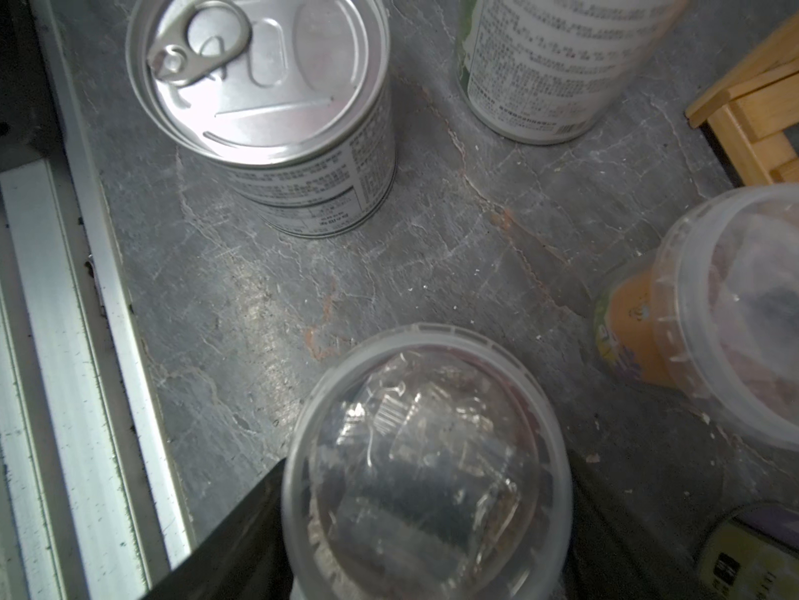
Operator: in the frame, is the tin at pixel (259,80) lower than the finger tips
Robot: No.
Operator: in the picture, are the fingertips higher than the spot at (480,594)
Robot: Yes.
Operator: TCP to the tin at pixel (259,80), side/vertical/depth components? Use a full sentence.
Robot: The hand-frame displacement from the fingertips to the tin at pixel (259,80) is 51 millimetres to the left, 95 millimetres up and 52 millimetres forward.
